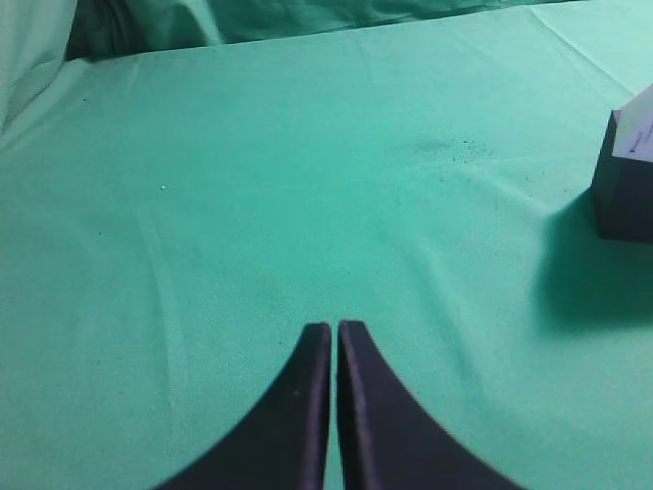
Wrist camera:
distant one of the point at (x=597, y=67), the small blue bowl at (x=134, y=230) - not in view
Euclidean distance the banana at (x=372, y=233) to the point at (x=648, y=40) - no banana visible
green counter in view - true
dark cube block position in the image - (x=622, y=199)
